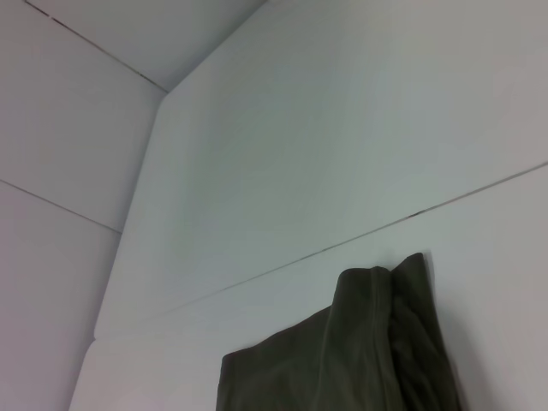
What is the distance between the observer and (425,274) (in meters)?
0.428

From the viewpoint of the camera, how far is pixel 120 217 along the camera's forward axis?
108.1cm

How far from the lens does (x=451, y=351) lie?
0.381 meters

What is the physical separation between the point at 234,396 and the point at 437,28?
17.57 inches

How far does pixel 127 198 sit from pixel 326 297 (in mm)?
712

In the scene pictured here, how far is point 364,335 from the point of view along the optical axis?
42.4cm

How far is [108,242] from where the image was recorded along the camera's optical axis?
3.429 feet

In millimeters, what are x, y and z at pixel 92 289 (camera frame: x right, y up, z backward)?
(-355, -157, -993)

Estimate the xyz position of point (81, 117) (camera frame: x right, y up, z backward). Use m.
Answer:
(-0.412, 0.187, -1.089)

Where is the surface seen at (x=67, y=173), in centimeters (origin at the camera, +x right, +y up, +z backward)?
(-41.9, 6.7, -103.1)

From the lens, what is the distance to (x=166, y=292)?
0.786m

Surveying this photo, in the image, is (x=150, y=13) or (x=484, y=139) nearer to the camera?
(x=484, y=139)

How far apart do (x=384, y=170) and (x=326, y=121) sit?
151 mm

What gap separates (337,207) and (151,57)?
0.768m

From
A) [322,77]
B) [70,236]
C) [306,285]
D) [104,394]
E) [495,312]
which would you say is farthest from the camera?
[70,236]

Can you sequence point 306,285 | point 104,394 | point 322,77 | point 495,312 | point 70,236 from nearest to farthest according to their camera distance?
1. point 495,312
2. point 306,285
3. point 322,77
4. point 104,394
5. point 70,236

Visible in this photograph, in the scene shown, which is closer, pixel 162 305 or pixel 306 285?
pixel 306 285

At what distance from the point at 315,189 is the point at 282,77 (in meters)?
0.272

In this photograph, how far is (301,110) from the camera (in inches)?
27.91

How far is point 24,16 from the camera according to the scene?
1.068m

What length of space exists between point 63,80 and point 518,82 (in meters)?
0.927

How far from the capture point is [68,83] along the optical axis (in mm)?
1092

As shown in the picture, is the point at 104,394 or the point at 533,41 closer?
the point at 533,41
